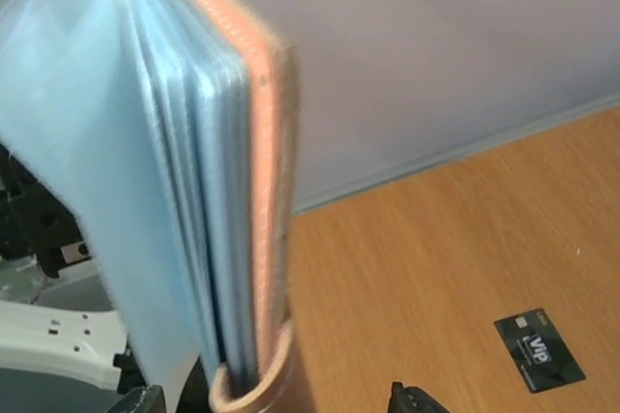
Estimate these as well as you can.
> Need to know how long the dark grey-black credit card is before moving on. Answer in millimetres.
~82 mm.
